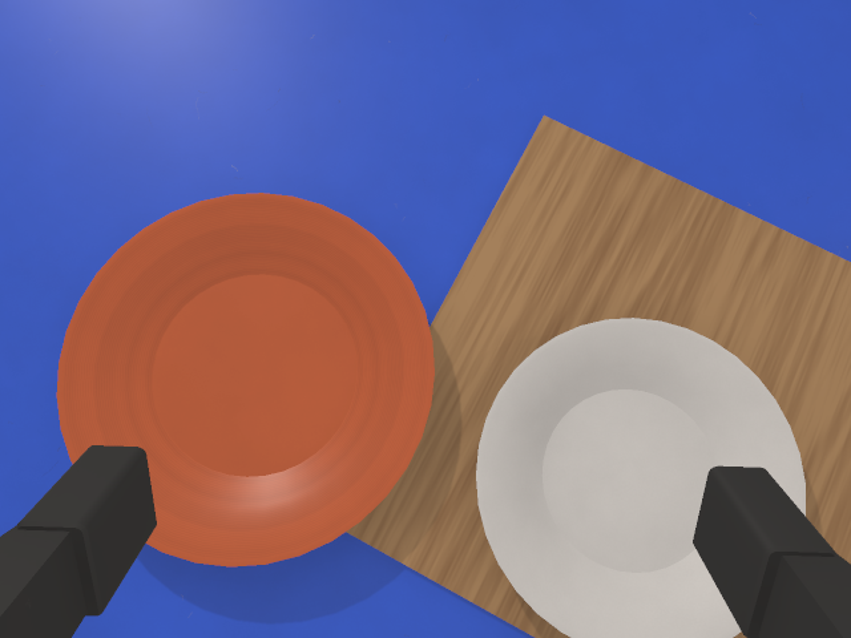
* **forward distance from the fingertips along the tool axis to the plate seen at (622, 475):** 0.19 metres
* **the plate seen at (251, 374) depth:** 0.34 metres
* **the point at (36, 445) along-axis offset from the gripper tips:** 0.19 metres
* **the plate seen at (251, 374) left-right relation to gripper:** left
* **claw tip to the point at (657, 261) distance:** 0.29 metres
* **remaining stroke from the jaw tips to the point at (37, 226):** 0.26 metres
